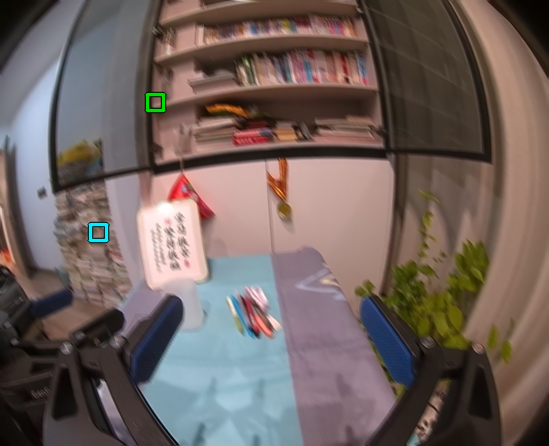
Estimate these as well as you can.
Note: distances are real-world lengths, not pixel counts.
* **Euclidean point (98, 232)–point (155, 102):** 80.1 cm
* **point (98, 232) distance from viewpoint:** 93.4 cm
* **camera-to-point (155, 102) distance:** 70.8 cm
